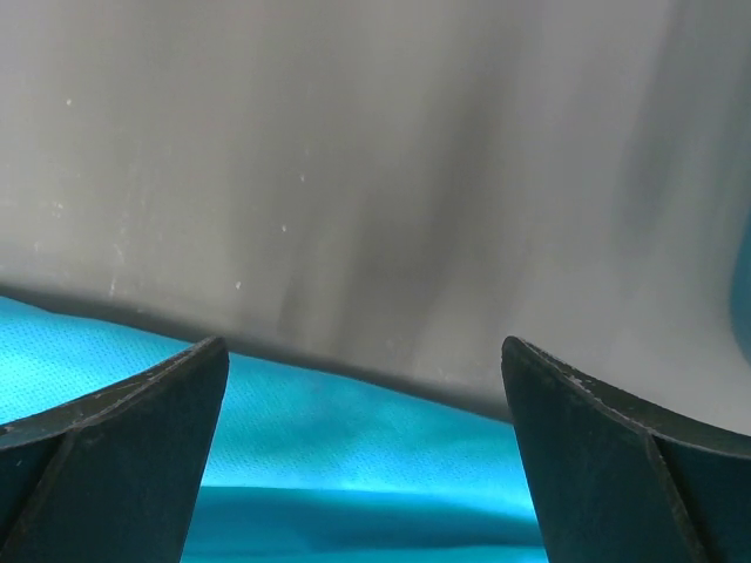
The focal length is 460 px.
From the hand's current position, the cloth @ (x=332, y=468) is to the left.
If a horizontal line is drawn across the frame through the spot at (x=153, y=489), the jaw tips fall above it.
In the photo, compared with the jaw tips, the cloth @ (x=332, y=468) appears lower.
